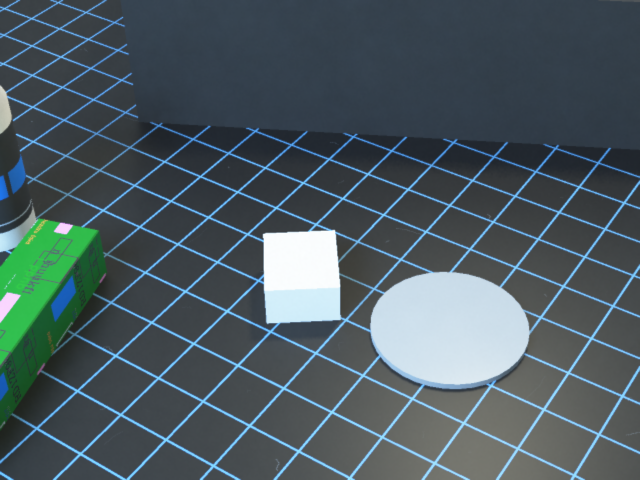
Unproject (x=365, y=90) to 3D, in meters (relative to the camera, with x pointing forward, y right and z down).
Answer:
(0.822, 0.033, -0.109)

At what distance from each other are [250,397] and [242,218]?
0.535 feet

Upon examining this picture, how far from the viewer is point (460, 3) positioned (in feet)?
2.518

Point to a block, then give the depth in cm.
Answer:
(301,277), 68.8 cm

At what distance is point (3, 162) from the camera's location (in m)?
0.716

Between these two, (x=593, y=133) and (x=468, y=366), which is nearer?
(x=468, y=366)

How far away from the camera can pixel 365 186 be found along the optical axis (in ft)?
2.624

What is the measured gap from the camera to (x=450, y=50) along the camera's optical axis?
31.18 inches

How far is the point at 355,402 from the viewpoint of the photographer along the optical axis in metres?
0.647

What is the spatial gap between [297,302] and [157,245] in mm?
122

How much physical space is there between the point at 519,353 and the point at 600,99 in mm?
230

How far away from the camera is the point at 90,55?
0.941 m

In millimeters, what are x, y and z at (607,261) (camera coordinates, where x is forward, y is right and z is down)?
(735, 187, 14)

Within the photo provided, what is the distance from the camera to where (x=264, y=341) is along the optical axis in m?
0.686

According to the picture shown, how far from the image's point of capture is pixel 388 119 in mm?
836

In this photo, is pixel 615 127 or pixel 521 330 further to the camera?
pixel 615 127

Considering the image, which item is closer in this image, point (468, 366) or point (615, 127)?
point (468, 366)

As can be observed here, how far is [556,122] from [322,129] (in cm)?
17.3
